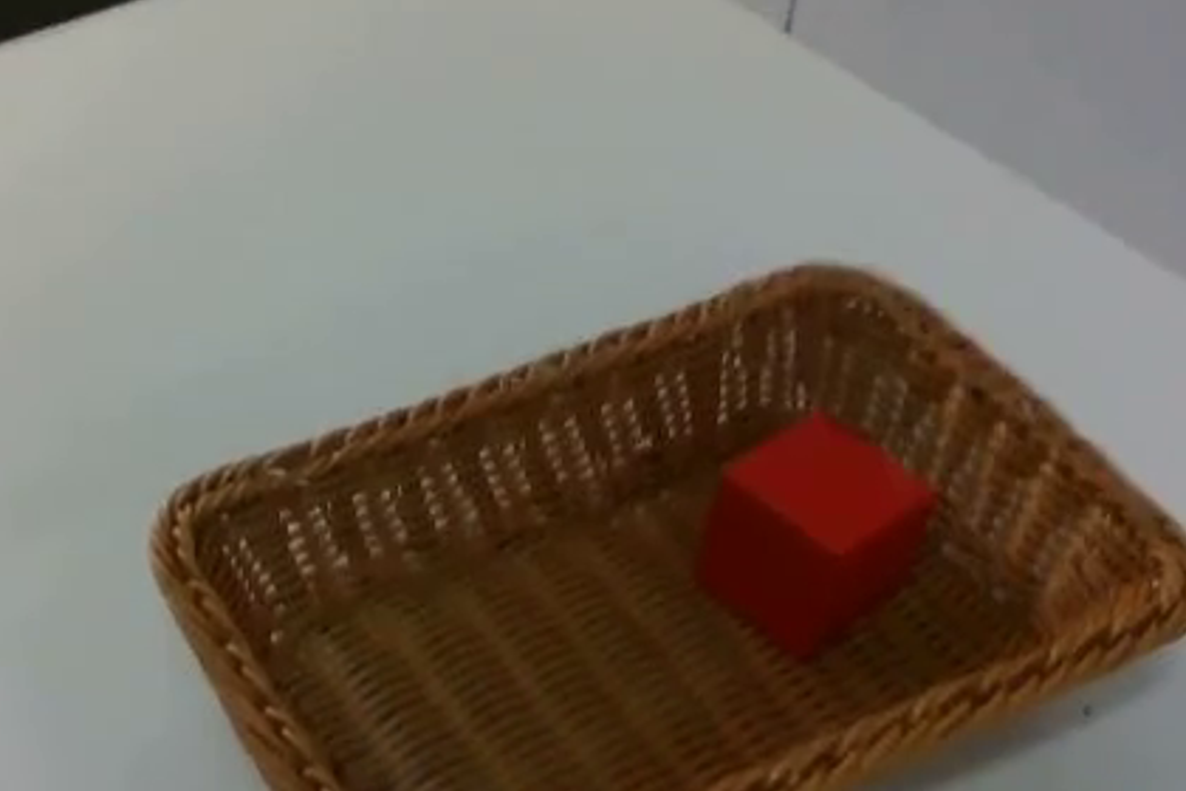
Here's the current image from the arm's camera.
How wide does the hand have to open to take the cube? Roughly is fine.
roughly 7 centimetres

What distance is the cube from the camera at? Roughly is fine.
roughly 54 centimetres

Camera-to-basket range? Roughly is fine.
roughly 49 centimetres

